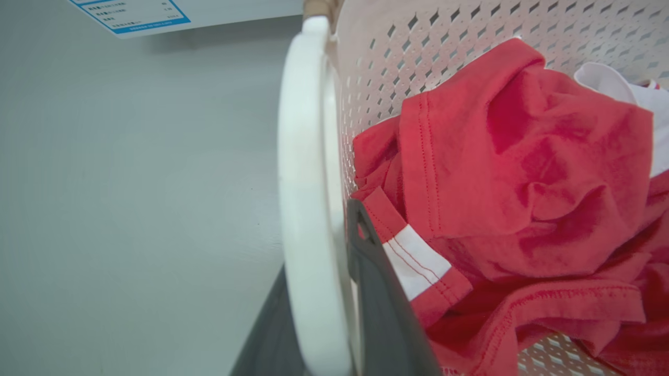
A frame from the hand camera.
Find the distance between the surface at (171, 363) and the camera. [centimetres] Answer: Approximately 24.3 cm.
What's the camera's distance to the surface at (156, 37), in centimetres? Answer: Close to 25.6 cm.
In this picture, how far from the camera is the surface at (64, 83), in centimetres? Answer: 25.6 cm, roughly.
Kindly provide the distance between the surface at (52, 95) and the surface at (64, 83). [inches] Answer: Somewhere around 0.7 in.
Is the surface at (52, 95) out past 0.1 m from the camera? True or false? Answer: true
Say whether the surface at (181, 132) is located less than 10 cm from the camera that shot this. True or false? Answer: false
